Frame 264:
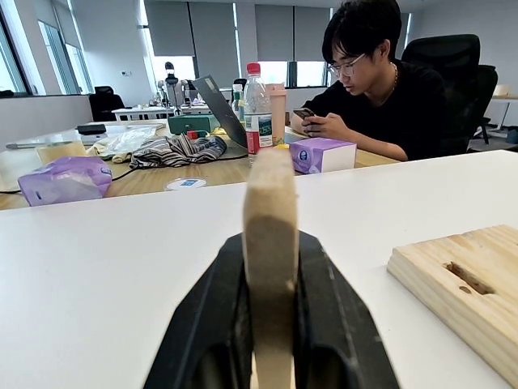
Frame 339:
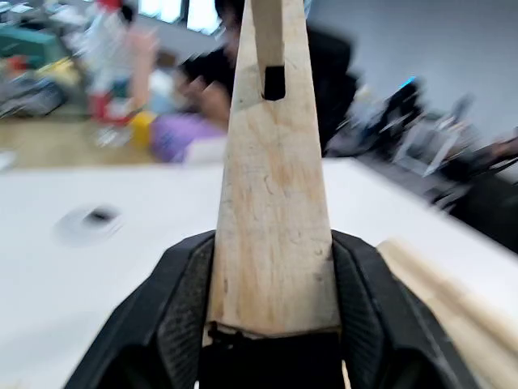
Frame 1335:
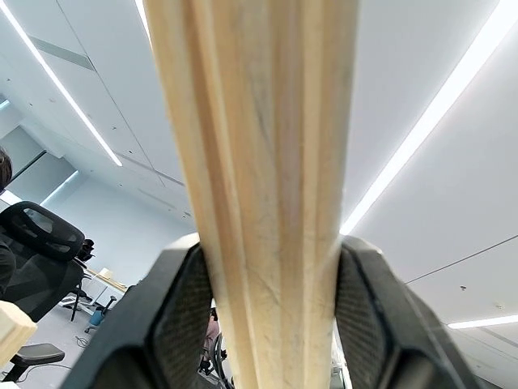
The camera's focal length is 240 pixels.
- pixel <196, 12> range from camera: 5.5 centimeters
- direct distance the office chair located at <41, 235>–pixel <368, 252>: 139.2 centimeters
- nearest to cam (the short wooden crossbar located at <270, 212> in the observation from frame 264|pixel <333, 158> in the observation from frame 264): the short wooden crossbar located at <270, 212> in the observation from frame 264
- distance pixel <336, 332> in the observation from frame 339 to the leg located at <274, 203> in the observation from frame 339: 4.6 centimeters
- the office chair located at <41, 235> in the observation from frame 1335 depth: 104.2 centimeters
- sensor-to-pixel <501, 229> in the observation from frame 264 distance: 21.1 centimeters
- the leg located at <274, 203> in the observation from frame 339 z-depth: 9.0 centimeters
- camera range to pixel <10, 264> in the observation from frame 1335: 72.2 centimeters
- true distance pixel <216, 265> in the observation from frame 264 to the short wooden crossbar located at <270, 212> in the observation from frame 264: 2.4 centimeters
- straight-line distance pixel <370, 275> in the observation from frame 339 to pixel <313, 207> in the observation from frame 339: 3.4 centimeters
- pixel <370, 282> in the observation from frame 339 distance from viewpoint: 6.0 centimeters
